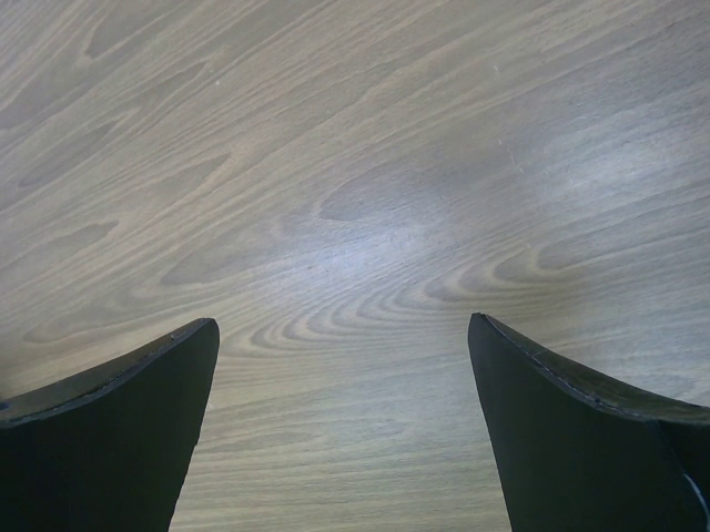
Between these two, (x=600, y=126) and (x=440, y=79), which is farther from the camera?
(x=440, y=79)

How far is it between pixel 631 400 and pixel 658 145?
0.600 feet

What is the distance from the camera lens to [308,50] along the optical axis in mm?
285

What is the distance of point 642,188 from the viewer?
8.30 inches

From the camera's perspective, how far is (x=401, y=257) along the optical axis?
0.877 feet

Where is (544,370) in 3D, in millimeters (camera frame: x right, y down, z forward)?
(40, 22, 93)

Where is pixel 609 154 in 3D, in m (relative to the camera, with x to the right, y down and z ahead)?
(0.126, -0.057, 0.216)

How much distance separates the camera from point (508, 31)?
23.3cm

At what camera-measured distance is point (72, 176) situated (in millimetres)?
399

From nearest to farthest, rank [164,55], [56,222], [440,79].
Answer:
[440,79]
[164,55]
[56,222]

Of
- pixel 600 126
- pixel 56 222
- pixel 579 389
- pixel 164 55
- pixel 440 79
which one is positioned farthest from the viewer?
pixel 56 222

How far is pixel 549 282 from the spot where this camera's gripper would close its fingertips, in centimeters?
13.6

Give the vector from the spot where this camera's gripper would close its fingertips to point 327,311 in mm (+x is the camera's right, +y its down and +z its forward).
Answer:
(-14, 9, 142)

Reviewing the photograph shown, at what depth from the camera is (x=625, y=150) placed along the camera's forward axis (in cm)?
21.3

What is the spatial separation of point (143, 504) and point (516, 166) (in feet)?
0.724

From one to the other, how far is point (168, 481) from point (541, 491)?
89 mm

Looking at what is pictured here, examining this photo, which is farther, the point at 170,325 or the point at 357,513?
the point at 170,325

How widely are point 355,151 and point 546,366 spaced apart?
20.8 centimetres

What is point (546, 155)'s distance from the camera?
22.9cm

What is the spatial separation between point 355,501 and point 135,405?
238 mm

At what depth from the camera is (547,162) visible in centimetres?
22.9

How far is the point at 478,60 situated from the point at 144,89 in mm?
266

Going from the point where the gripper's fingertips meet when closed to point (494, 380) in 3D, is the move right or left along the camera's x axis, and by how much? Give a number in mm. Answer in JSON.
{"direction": "right", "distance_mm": 44}

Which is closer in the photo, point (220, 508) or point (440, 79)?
point (440, 79)

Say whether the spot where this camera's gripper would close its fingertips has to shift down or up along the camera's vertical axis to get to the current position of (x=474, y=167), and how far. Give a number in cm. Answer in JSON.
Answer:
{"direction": "up", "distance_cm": 7.6}

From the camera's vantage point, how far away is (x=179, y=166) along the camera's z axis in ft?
1.119

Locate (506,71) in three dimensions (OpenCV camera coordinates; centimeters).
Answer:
(8.0, -10.7, 23.5)
